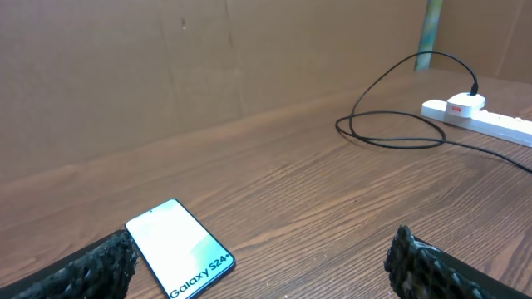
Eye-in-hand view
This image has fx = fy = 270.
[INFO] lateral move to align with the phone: 83mm left
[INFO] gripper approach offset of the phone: 137mm
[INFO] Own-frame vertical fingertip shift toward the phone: Down
